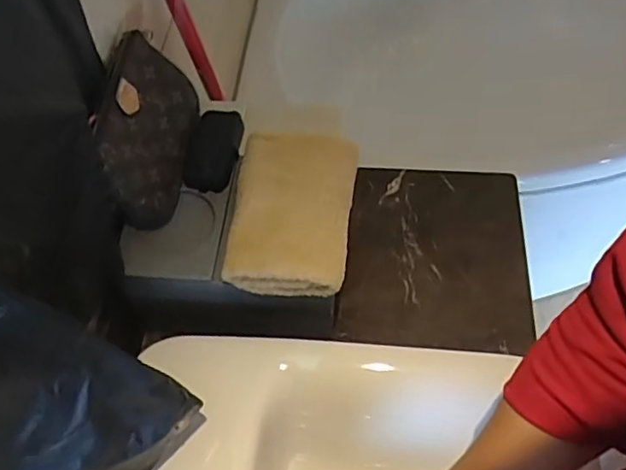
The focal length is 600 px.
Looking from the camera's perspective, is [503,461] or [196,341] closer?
[503,461]

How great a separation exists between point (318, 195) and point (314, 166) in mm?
35

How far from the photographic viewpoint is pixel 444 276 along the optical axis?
0.75m

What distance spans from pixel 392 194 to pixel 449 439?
0.36 metres

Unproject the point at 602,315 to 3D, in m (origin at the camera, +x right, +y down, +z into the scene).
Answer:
(0.189, 0.053, 0.392)

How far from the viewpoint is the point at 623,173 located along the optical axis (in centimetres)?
120.1

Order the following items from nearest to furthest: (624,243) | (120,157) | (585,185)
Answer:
1. (624,243)
2. (120,157)
3. (585,185)

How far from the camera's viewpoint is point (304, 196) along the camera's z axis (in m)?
0.61

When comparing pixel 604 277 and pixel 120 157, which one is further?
pixel 120 157

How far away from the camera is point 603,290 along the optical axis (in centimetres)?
39.7

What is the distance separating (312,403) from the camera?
589 millimetres

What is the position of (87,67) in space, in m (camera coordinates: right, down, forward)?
(-0.220, -0.163, 0.581)

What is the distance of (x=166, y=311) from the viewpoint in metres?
0.66

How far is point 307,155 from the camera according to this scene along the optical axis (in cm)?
63.0

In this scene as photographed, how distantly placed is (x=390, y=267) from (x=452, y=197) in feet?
0.48

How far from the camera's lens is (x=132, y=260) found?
23.87 inches

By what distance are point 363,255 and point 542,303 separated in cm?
101.1

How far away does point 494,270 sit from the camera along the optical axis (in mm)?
749

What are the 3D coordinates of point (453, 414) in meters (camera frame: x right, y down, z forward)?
(0.136, 0.174, 0.584)

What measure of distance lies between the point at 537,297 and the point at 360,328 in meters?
1.03

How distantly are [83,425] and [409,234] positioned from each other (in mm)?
487

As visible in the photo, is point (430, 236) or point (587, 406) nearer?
point (587, 406)

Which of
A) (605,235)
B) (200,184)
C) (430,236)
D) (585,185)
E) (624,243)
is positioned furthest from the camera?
(605,235)
